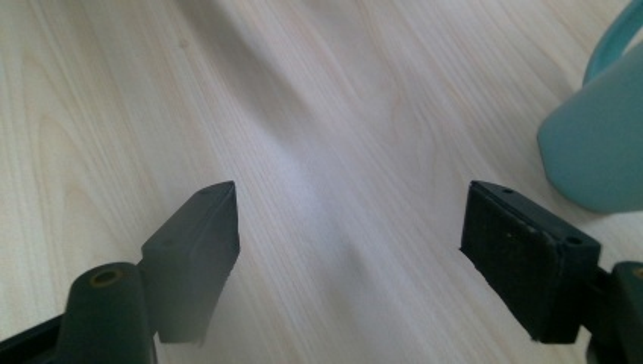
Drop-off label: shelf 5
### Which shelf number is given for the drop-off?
Shelf 5

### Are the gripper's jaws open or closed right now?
Open

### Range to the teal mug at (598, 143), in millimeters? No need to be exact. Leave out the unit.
162

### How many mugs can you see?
One

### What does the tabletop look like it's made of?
Light wood or wood laminate

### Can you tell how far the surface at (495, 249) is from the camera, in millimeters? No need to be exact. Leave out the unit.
87

